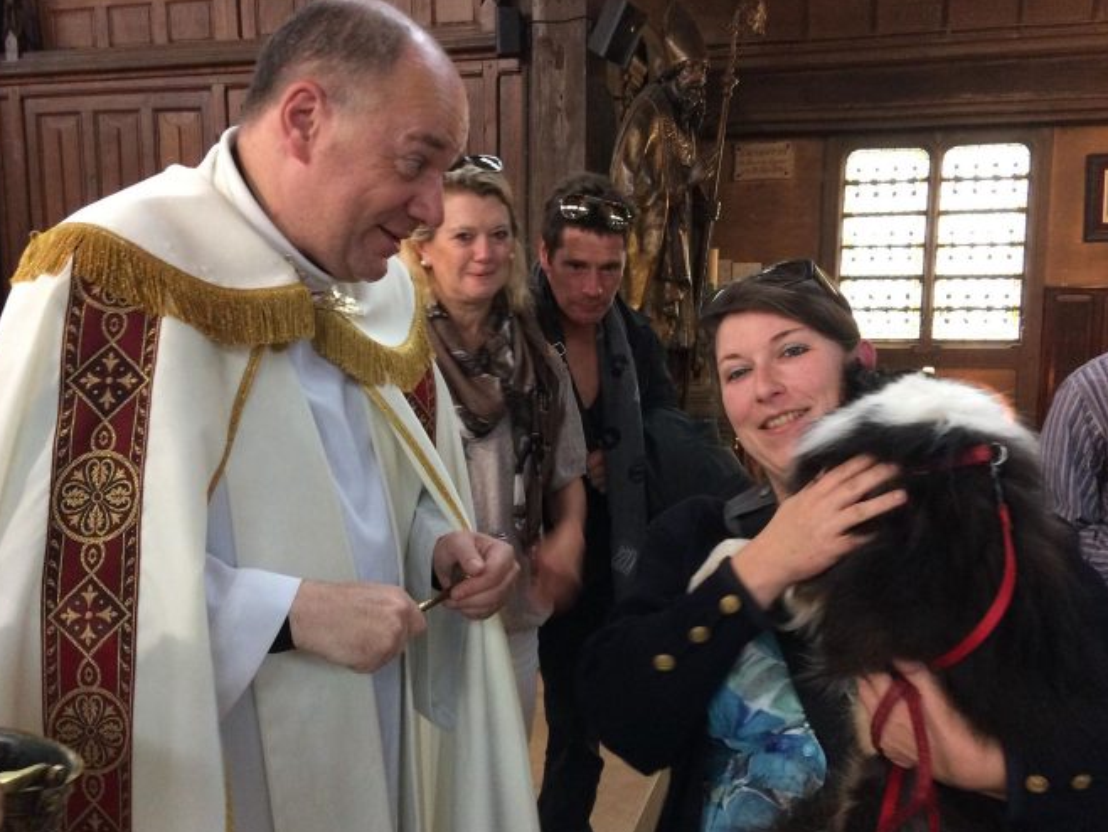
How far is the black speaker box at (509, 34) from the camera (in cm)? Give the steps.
Edge pixels: (510, 6), (510, 57)
Actual size ≈ 26.1 cm
Size in pixels = 57 − 6 = 51 px
Focal length ≈ 1020 px
Depth = focal length × actual size ÷ size in pixels = 1020 × 26.1 ÷ 51 = 522.0 cm
